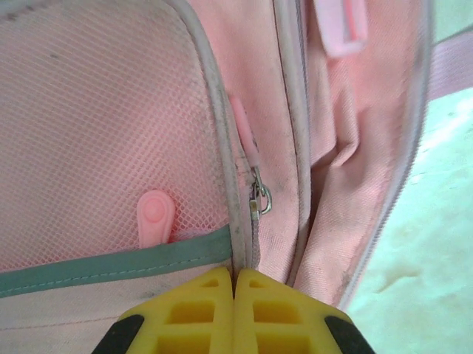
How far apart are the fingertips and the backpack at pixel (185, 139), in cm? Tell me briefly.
Distance from the fingertips to the backpack: 5.0 centimeters.

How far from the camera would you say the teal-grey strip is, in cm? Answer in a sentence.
Relative to the camera, the teal-grey strip sits at a depth of 9.7 centimeters.

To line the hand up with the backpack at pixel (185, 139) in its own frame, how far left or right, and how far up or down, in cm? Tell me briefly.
Shift 1.6 centimeters to the left and 4.1 centimeters up.

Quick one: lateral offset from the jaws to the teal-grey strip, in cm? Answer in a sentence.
The lateral shift required before the jaws line up with the teal-grey strip is 0.8 centimeters to the left.

